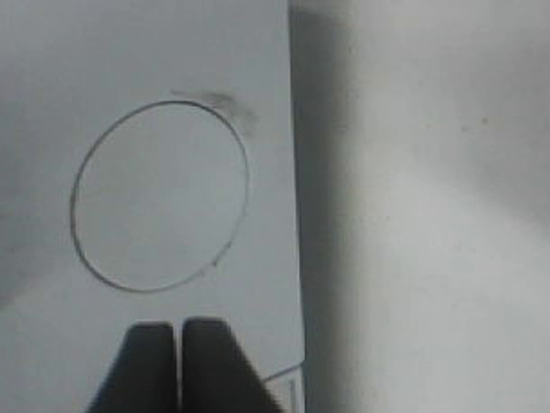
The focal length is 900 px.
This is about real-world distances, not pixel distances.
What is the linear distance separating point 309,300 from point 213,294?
0.132 ft

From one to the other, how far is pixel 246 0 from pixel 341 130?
0.131 feet

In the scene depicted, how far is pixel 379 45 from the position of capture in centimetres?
16.9

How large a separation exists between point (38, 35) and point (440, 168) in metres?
0.074

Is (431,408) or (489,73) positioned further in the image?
(431,408)

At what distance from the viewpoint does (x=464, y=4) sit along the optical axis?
15.0 cm

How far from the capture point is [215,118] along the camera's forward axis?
15.7cm

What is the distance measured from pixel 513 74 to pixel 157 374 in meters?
0.074

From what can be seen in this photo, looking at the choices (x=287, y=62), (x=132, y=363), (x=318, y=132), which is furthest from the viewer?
(x=318, y=132)

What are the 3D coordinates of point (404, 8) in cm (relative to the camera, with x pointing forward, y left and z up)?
(16.1, -2.3, 3.5)

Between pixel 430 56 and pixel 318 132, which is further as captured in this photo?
pixel 318 132

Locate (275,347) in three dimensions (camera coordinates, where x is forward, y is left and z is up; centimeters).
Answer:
(18.3, 0.0, -2.8)

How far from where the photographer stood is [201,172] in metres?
0.159

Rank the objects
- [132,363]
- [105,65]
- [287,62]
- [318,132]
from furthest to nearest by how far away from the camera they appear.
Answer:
1. [318,132]
2. [287,62]
3. [105,65]
4. [132,363]

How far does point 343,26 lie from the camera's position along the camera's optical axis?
0.575 feet

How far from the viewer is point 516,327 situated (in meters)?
0.155

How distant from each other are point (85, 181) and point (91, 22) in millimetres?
26

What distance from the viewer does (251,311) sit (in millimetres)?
176

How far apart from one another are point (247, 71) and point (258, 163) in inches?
0.69

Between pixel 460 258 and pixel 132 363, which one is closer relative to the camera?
pixel 132 363

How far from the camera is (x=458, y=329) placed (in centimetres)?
17.0

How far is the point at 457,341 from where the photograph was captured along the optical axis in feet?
0.559

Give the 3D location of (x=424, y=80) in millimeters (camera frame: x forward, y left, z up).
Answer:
(162, -26, 22)
